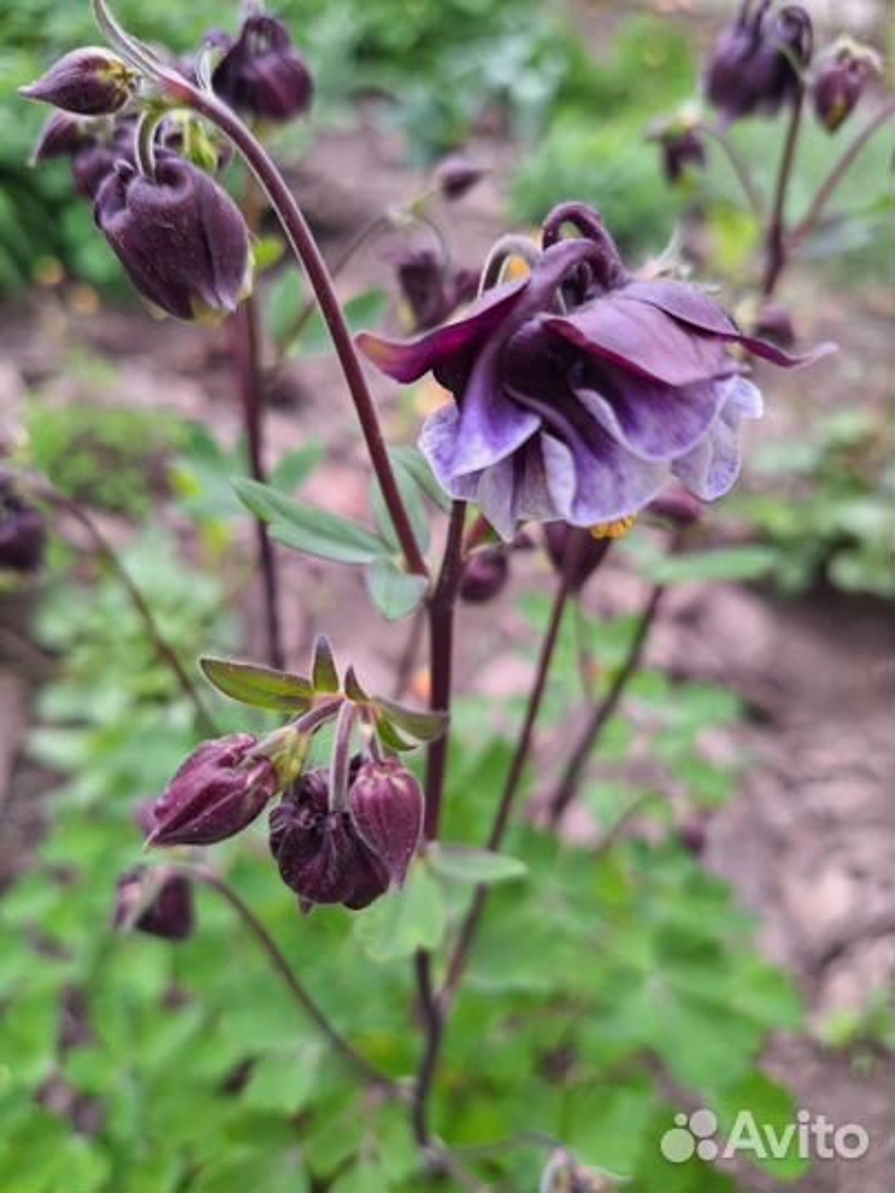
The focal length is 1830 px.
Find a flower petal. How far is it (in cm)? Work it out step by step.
Pixel: (714, 321)
Edge pixels: (628, 286), (812, 363)
Size in the image = sqrt((812 - 628)**2 + (363 - 286)**2) = 199 px
Real size ~ 2.4 cm
Depth = focal length * real size / size in the image = 1830 * 2.4 / 199 = 22.1 cm
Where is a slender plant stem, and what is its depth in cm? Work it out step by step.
Pixel: (323, 294)
Edge pixels: (182, 78), (425, 573)
Size in the image = sqrt((425 - 182)**2 + (573 - 78)**2) = 551 px
Real size ~ 7.3 cm
Depth = focal length * real size / size in the image = 1830 * 7.3 / 551 = 24.2 cm
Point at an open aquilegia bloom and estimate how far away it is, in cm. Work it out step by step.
Pixel: (582, 389)
Edge pixels: (392, 376), (794, 363)
Size in the image = sqrt((794 - 392)**2 + (376 - 363)**2) = 402 px
Real size ~ 4.7 cm
Depth = focal length * real size / size in the image = 1830 * 4.7 / 402 = 21.4 cm
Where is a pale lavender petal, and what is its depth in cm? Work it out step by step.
Pixel: (644, 341)
Edge pixels: (544, 317), (734, 367)
Size in the image = sqrt((734 - 544)**2 + (367 - 317)**2) = 196 px
Real size ~ 2.3 cm
Depth = focal length * real size / size in the image = 1830 * 2.3 / 196 = 21.5 cm
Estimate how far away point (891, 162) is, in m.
0.364
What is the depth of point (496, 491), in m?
0.220
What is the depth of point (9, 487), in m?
0.326
